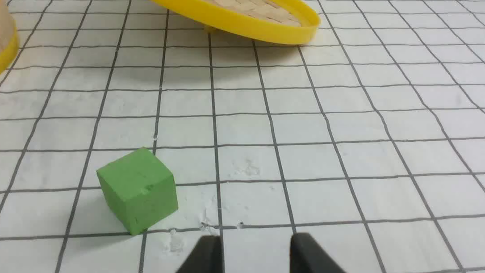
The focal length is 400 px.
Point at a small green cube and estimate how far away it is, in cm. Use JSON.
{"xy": [138, 194], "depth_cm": 23.6}
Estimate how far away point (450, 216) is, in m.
0.273
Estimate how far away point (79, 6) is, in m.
0.494
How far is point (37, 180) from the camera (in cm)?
29.0
